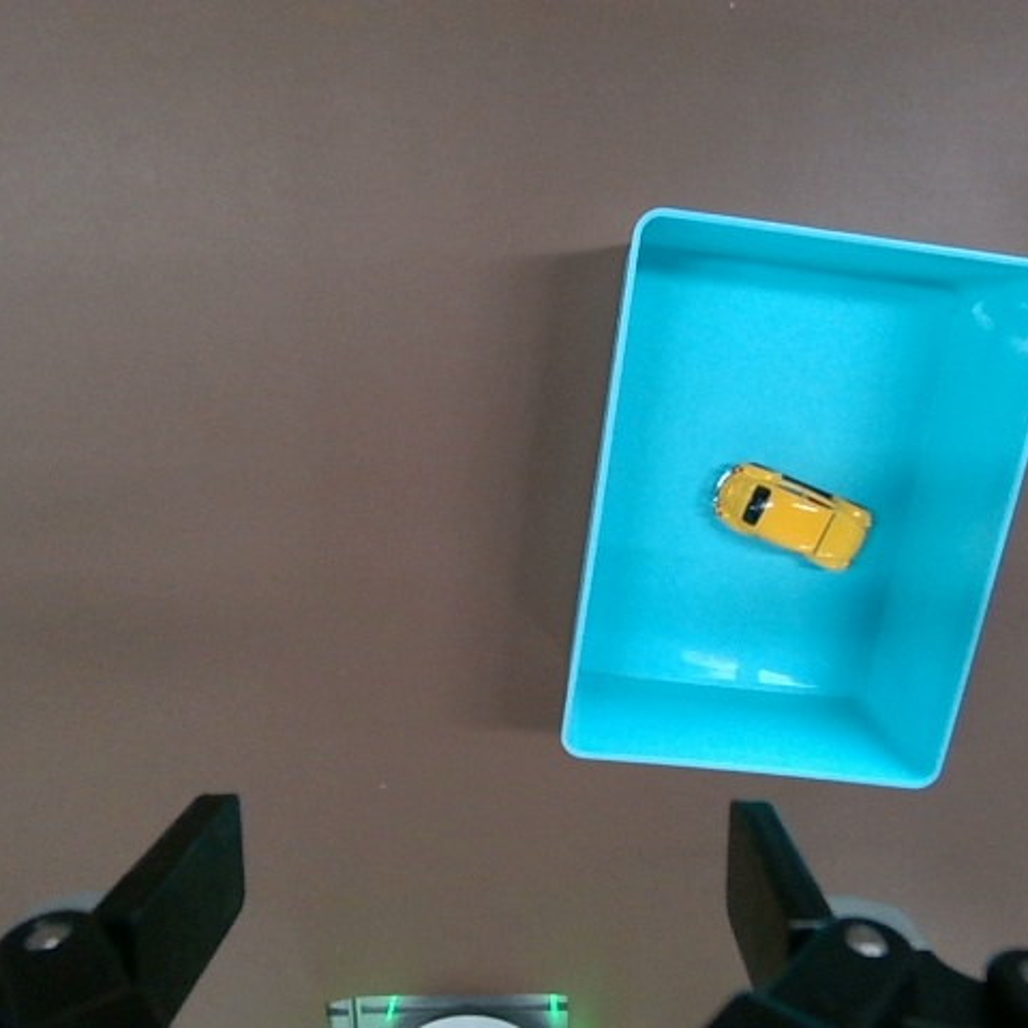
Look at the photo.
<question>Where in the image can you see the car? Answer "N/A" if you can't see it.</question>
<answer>(793, 515)</answer>
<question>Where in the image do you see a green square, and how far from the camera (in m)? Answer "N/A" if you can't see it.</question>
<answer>N/A</answer>
